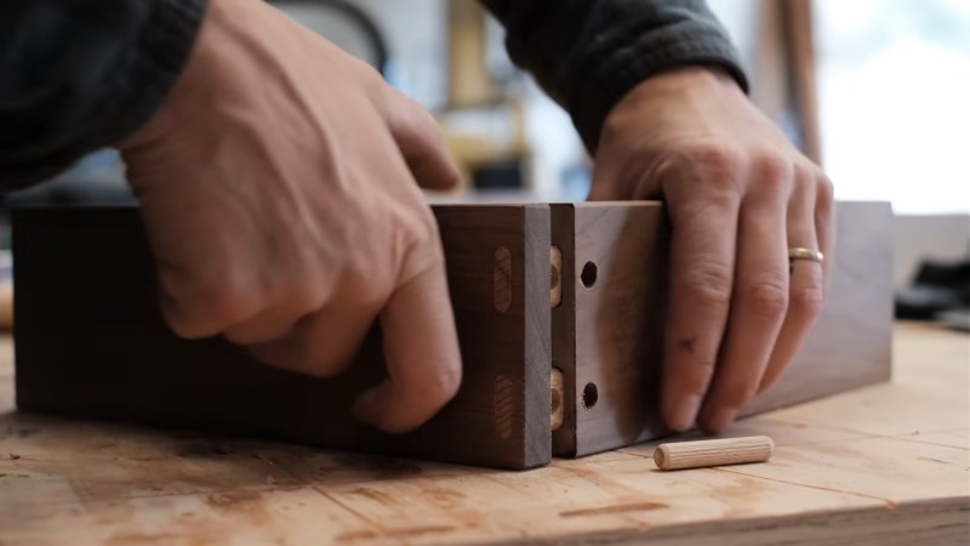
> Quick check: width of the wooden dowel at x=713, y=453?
8 mm
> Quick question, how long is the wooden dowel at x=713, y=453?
38 mm
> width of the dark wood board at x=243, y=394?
98 mm
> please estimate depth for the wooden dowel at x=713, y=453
540 mm
